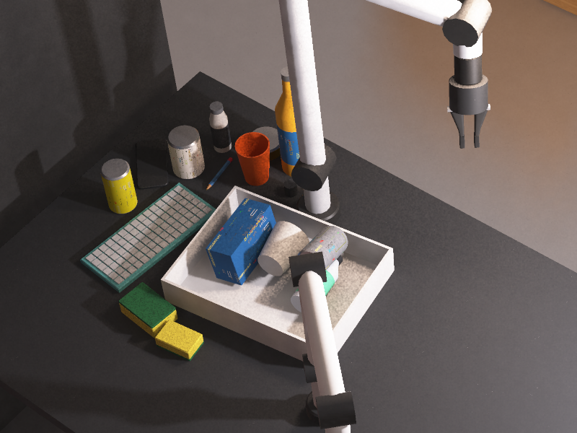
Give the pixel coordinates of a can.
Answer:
(185,151)

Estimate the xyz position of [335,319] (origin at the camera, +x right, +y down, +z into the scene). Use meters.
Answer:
(0.100, 0.218, 3.575)

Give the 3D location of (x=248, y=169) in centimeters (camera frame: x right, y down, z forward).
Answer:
(-9.0, -10.6, 379.7)

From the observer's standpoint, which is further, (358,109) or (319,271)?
(358,109)

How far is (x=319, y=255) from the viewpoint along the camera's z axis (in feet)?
10.246

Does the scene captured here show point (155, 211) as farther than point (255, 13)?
No

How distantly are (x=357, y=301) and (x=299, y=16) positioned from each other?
62.3 cm

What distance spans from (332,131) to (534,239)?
27.68 inches

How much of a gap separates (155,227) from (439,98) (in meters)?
1.466

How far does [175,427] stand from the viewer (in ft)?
11.264

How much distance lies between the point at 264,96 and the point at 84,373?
1.688 metres

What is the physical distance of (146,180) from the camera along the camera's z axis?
12.715 feet

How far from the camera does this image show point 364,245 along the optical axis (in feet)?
11.925

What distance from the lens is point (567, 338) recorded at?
3497 millimetres

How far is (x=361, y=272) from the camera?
365.2cm

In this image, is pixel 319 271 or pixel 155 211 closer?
pixel 319 271

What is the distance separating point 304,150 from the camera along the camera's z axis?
3.580 metres

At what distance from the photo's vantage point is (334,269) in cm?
360.1
